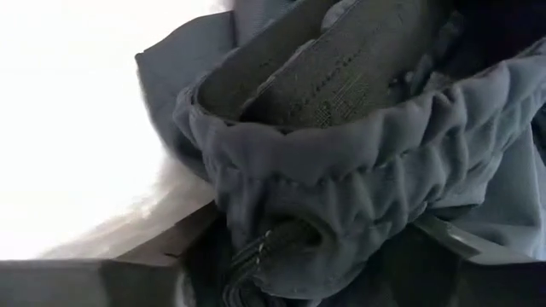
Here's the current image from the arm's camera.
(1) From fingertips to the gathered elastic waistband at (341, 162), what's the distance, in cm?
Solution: 4.9 centimetres
